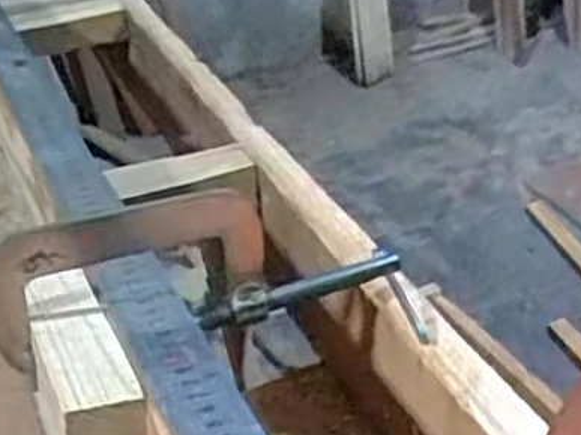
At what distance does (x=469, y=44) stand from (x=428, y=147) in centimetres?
53.5

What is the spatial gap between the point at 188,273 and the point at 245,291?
0.033 m

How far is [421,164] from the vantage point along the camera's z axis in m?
2.285

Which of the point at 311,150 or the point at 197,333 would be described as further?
the point at 311,150

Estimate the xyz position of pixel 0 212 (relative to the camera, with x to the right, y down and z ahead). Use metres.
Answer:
(-0.204, -0.004, 0.683)

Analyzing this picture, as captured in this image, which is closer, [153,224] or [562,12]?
[153,224]

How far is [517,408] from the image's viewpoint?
499 millimetres

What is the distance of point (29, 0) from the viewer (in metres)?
1.132

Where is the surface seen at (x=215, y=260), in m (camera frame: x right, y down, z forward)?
(-0.040, 0.023, 0.516)

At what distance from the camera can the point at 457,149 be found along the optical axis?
225.3 cm

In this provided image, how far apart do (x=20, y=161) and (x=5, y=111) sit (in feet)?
0.141

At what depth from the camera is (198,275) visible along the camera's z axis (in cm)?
51.9

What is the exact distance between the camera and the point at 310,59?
294.3cm

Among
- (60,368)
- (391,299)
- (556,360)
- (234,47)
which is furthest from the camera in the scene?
(234,47)

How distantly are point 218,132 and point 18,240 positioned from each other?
34.2 cm

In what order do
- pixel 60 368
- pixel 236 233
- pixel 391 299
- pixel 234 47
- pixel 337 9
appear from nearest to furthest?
pixel 60 368
pixel 236 233
pixel 391 299
pixel 337 9
pixel 234 47

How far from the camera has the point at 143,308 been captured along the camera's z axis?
49.9 cm

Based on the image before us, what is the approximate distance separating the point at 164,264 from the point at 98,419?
0.340 ft

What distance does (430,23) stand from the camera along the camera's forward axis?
2623mm

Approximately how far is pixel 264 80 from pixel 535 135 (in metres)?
0.921

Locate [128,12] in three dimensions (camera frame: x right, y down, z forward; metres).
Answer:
(-0.183, -0.231, 1.095)

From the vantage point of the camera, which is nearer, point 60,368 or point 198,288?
point 60,368

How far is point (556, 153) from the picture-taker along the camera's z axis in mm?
2203
